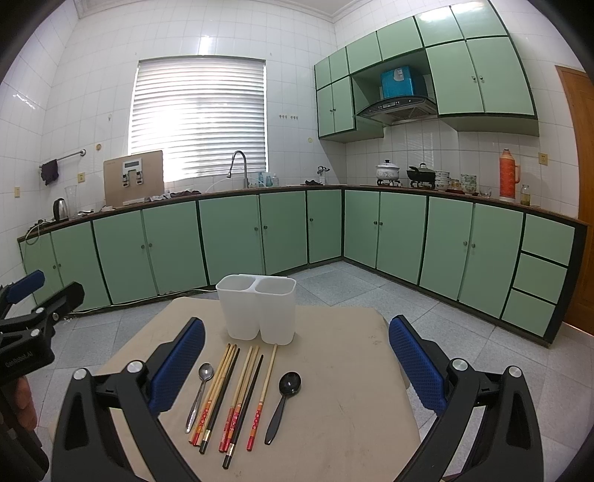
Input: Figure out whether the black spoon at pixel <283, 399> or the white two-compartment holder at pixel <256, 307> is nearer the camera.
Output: The black spoon
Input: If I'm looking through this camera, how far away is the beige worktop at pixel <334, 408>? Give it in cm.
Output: Approx. 27.6 centimeters
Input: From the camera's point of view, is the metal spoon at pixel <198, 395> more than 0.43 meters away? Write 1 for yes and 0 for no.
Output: 0
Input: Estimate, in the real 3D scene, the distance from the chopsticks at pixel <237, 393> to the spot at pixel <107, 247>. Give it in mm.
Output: Approx. 1638 millimeters
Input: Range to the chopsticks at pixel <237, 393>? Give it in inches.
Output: Approx. 12.0 inches
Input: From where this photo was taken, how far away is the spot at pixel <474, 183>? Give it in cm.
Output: Approx. 113.4 centimeters
